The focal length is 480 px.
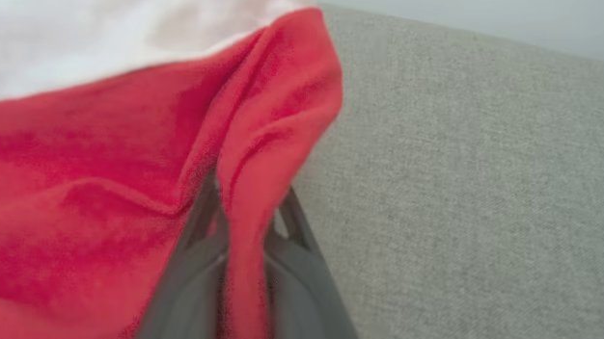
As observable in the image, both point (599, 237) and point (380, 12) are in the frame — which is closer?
point (599, 237)

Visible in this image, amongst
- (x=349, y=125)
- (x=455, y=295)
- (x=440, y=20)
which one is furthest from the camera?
(x=440, y=20)

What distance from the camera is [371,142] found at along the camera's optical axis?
7.85 inches

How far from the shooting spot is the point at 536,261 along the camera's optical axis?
0.555ft

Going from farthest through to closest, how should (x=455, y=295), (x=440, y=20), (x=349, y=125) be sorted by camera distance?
(x=440, y=20)
(x=349, y=125)
(x=455, y=295)

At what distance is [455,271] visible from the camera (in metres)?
0.161

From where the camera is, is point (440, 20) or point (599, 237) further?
point (440, 20)

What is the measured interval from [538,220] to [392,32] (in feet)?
0.449

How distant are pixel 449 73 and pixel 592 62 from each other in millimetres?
99

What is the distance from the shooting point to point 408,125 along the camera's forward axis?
0.210 metres

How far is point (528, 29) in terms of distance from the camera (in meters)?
0.425

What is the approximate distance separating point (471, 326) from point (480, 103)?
0.119 meters

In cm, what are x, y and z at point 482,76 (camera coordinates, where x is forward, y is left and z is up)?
(25.0, -9.2, 4.8)

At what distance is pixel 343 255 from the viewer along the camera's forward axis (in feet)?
0.522

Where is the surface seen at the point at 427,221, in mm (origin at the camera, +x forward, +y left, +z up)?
(174, -45, -19)

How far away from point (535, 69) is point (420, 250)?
15.2cm

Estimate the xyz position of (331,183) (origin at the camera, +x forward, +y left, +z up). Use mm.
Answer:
(180, -11, -5)

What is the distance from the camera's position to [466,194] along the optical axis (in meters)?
0.187

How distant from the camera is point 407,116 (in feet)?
0.706

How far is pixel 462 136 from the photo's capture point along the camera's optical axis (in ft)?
0.691

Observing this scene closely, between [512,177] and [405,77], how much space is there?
0.072 metres

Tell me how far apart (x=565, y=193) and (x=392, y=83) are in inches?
3.44
